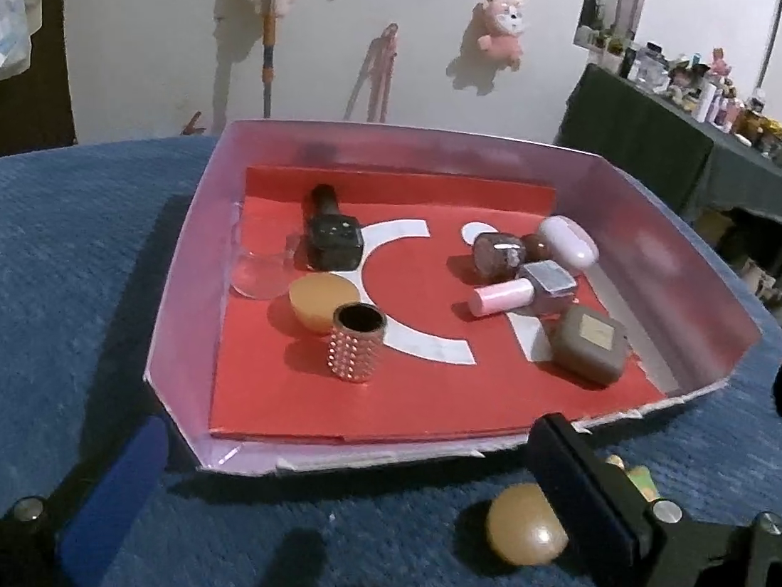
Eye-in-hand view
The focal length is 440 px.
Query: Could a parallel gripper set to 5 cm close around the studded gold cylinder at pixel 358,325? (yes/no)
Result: Yes
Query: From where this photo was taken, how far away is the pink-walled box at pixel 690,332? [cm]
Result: The depth is 23.7 cm.
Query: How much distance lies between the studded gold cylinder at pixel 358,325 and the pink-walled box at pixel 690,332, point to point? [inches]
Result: Roughly 9.4 in.
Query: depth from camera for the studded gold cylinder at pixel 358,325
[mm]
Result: 213 mm, roughly.
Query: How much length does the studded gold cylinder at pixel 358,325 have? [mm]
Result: About 38 mm.
